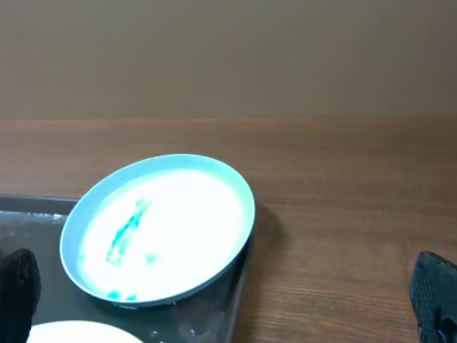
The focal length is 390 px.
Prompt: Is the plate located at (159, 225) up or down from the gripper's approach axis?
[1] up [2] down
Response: 2

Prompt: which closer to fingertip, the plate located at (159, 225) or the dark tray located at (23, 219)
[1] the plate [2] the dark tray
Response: 1

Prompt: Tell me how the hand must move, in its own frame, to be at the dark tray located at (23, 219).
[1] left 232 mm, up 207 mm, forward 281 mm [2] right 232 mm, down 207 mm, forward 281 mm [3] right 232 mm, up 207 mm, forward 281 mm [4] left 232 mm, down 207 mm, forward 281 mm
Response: 4

